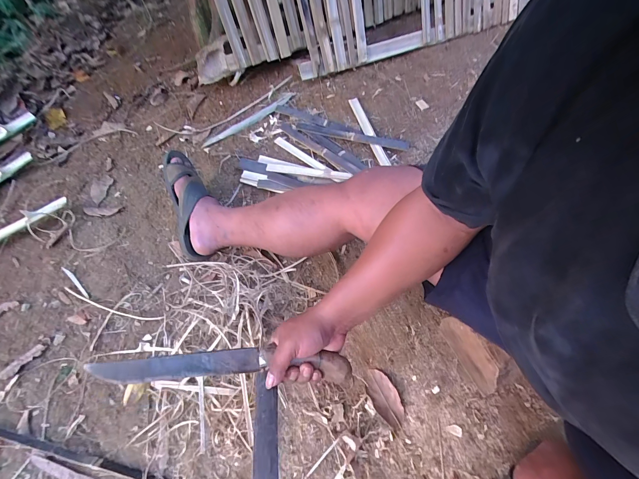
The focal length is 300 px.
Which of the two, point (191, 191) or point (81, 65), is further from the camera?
point (81, 65)

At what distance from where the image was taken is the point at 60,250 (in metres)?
0.753

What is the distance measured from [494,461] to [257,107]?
102.4cm

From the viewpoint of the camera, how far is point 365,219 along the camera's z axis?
487mm

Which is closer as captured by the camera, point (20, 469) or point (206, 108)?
point (20, 469)

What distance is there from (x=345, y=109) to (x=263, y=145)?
26.8 cm

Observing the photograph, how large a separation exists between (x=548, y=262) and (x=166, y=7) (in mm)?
1768

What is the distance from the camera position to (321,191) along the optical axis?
0.554 metres

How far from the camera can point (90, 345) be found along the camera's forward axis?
644 mm

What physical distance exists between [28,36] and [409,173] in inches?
73.59

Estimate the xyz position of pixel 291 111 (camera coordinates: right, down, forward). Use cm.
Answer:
(-8.5, -38.2, 89.0)

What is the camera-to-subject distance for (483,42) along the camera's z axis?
0.987m

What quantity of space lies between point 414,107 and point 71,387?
109.8 centimetres

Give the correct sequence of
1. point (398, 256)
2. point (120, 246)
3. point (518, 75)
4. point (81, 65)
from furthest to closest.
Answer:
1. point (81, 65)
2. point (120, 246)
3. point (398, 256)
4. point (518, 75)

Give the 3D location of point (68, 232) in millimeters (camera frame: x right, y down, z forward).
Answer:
(-648, -17, 768)

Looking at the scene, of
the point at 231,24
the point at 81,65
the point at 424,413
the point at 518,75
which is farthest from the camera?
the point at 81,65

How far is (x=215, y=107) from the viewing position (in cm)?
93.8

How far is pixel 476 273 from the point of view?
0.405 metres

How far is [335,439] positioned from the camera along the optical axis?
0.532 meters

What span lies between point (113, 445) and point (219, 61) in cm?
100.0

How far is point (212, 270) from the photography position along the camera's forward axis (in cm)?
69.9

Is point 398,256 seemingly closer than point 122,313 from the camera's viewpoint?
Yes

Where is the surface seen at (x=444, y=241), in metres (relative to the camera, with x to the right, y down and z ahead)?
(0.156, 0.002, 0.370)
